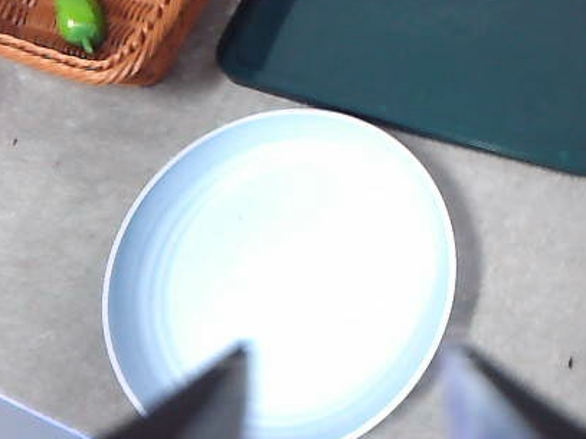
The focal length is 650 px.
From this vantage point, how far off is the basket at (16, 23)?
50.8 centimetres, roughly.
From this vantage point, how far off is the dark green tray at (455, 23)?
39.6 centimetres, roughly.
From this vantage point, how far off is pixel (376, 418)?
32.1 centimetres, roughly.
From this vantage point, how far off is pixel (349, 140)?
38.4 centimetres, roughly.
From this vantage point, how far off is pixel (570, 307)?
31.8 centimetres, roughly.
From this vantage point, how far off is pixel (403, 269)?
35.2 centimetres, roughly.
